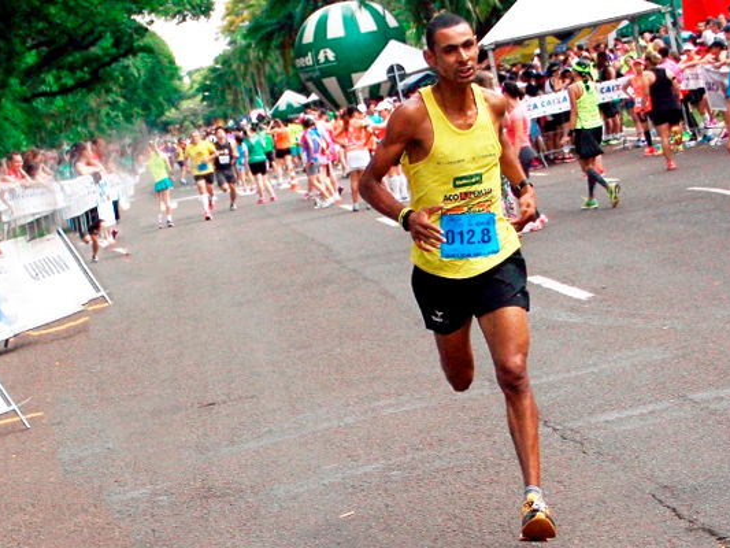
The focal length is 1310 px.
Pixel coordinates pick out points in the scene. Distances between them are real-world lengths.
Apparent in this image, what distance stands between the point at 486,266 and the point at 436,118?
61cm

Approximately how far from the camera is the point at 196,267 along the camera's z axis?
1749cm

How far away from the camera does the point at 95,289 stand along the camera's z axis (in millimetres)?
14572

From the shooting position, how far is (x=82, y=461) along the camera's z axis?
7549 mm

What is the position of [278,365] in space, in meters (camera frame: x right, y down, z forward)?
(-0.63, 0.66, 9.51)

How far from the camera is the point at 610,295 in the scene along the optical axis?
410 inches

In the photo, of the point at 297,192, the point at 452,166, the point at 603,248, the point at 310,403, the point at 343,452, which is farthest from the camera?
the point at 297,192

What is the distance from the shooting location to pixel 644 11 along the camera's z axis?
25026 mm

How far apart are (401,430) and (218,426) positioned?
1.33 m

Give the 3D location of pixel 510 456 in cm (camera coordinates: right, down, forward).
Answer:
(68, 86, 618)

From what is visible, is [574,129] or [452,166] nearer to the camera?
[452,166]

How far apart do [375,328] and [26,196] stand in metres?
11.6

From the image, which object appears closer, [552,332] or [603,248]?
[552,332]

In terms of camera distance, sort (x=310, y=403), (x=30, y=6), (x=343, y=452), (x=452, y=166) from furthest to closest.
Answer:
(x=30, y=6)
(x=310, y=403)
(x=343, y=452)
(x=452, y=166)

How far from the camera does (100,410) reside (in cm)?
896

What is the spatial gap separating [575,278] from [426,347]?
2.61 metres

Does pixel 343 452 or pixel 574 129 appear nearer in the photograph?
pixel 343 452

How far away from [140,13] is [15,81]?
5.82 m

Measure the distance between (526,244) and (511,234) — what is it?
30.2 feet

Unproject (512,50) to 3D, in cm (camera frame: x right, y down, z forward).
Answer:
(355, -537, 3155)

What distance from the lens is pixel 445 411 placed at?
7308mm

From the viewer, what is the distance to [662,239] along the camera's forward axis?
13011 millimetres

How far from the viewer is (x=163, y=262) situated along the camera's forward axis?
62.6 feet
